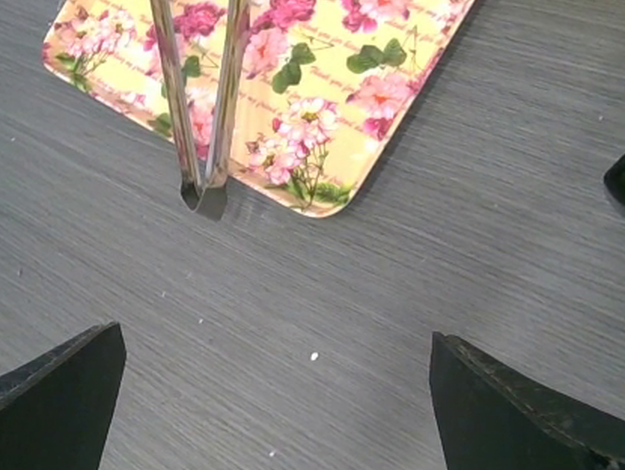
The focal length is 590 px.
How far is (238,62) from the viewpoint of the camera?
387 millimetres

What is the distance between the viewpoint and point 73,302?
41.1cm

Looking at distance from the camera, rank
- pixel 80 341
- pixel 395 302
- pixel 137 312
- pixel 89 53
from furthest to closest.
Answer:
1. pixel 89 53
2. pixel 137 312
3. pixel 395 302
4. pixel 80 341

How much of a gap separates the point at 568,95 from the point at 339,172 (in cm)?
13.2

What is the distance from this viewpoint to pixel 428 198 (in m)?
0.344

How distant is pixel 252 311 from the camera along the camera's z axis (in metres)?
0.363

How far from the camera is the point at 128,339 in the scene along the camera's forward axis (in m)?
0.388

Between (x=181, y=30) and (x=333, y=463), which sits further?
(x=181, y=30)

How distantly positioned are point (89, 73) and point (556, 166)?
0.341 metres

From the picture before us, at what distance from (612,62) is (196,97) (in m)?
0.255

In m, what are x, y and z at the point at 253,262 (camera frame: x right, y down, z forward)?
(-0.037, 0.018, 0.371)

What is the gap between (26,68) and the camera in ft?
1.586

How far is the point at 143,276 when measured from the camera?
1.300ft

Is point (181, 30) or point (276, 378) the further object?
point (181, 30)

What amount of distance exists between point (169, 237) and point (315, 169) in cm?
11.1

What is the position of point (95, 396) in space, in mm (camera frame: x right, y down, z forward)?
(-49, 36, 128)

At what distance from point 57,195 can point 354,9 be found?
9.93 inches

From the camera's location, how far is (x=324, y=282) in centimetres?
35.2

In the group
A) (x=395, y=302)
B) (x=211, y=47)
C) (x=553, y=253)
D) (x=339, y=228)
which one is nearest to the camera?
(x=553, y=253)

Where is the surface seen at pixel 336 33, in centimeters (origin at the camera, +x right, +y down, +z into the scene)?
(1.5, -12.8, 38.6)

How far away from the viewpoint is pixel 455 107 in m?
0.352

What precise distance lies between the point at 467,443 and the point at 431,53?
288 mm

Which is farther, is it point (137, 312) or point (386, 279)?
point (137, 312)
